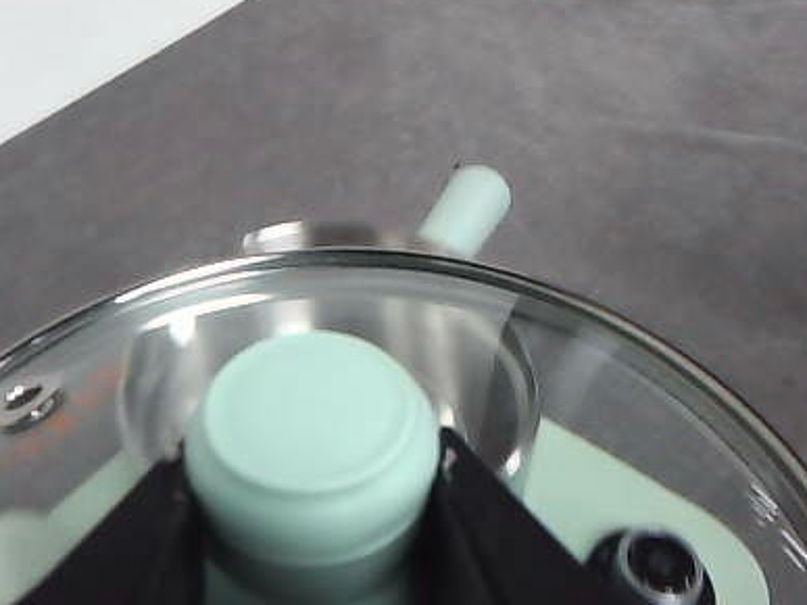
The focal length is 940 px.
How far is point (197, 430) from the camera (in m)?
0.112
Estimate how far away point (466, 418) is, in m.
0.178
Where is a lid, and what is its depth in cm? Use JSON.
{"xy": [616, 437], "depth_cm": 17.3}
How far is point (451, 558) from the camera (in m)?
0.093
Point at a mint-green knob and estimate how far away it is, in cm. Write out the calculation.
Pixel: (313, 430)
Endpoints: (265, 589), (349, 337)
Apparent span = √((349 − 265)² + (589 − 337)²) = 266 px
Actual span ≈ 3.3 cm
Depth = focal length × actual span / apparent span = 940 × 3.3 / 266 = 11.7 cm
